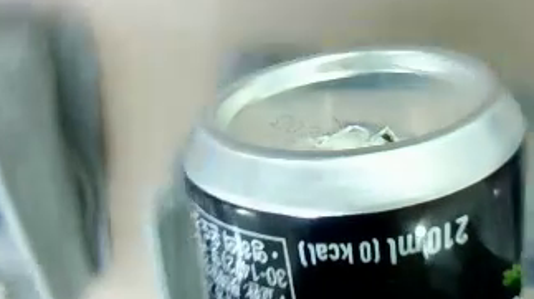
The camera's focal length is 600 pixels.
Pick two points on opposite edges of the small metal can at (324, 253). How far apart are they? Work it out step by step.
Actual size: about 5.6 cm
Endpoints: (203, 260), (522, 244)
Apparent size = sqrt((522 - 203)^2 + (260 - 244)^2) = 319 px
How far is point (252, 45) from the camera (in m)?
0.315
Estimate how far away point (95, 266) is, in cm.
39.3
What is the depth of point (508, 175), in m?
0.097
